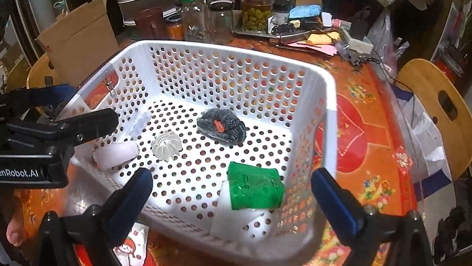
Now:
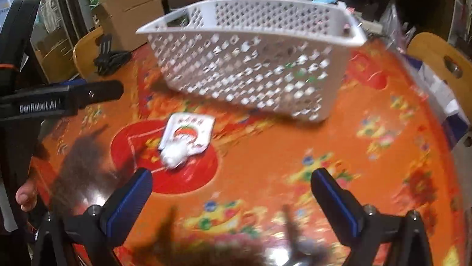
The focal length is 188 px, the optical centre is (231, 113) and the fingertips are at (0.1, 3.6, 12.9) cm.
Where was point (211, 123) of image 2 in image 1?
[146, 235]
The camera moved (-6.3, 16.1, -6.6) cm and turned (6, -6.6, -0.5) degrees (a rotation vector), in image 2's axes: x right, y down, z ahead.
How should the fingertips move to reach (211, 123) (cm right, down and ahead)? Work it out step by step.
Same point in image 1: (146, 235)
Lens distortion: too large to triangulate
Depth by eye ≈ 24.5 cm
Right of the camera = (x - centre x) * depth / focal length = (211 - 231) * 24.5 / 188 = -2.6 cm
Down from the camera = (y - centre y) * depth / focal length = (123 - 113) * 24.5 / 188 = 1.3 cm
Offset = (right, down, depth) - fingertips = (-2.6, 1.3, 24.5) - (0.1, 3.6, 12.9) = (-2.7, -2.3, 11.6) cm
Would the fingertips close on that exact spot? no
